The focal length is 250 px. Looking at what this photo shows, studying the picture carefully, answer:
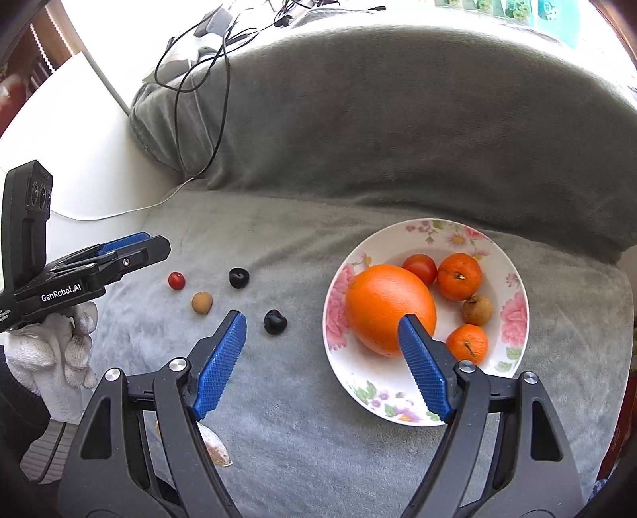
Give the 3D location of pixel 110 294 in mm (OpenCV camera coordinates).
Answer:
(-419, 87, 352)

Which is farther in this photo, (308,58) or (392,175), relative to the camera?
(392,175)

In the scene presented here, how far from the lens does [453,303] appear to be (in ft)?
0.64

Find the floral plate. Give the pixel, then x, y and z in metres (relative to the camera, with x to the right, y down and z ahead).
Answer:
(358,383), at (0.031, 0.103, 0.171)

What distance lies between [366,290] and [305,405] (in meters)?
0.12

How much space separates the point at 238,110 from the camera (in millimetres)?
251

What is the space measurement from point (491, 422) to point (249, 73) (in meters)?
0.40

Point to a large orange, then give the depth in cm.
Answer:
(388,307), 15.9 cm

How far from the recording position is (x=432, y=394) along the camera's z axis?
0.222 ft

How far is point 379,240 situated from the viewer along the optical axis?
22.4 cm

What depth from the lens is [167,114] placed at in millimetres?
284

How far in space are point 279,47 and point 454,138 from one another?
0.18m

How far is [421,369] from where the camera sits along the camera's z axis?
0.08m

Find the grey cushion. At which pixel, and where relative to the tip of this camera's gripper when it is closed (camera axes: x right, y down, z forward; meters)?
[303, 438], offset (-0.016, 0.134, 0.046)

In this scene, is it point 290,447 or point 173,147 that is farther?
point 173,147

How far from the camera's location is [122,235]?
37.9 centimetres

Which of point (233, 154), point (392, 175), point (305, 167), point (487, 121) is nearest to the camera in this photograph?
point (487, 121)

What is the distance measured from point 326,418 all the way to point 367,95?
28.8 cm

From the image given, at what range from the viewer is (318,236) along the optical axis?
27.6 centimetres

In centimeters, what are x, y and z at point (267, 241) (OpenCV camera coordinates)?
(-6.3, -1.2, 29.5)
